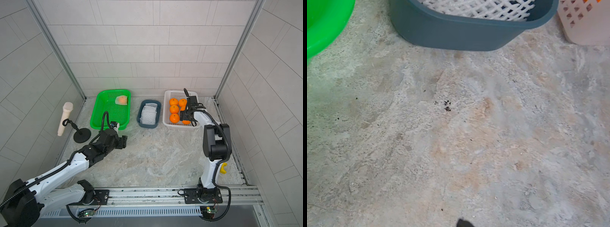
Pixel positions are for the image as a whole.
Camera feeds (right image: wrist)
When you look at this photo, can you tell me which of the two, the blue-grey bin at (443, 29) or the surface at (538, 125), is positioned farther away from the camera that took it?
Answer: The surface at (538, 125).
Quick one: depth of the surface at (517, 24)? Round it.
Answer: Approx. 25 cm.
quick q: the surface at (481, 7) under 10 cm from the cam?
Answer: No.
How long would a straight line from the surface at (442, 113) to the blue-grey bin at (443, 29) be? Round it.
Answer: Approx. 8 cm.
